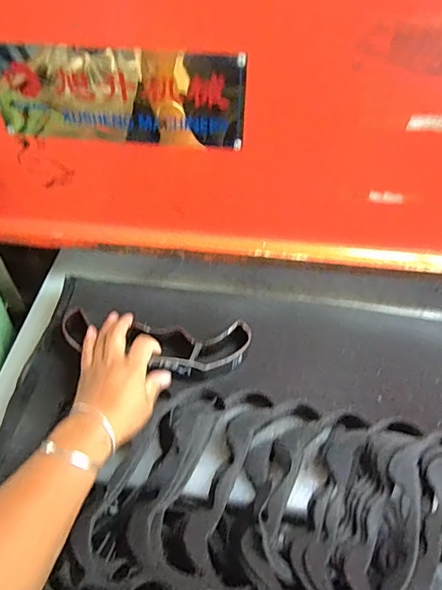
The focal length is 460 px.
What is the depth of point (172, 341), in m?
0.56
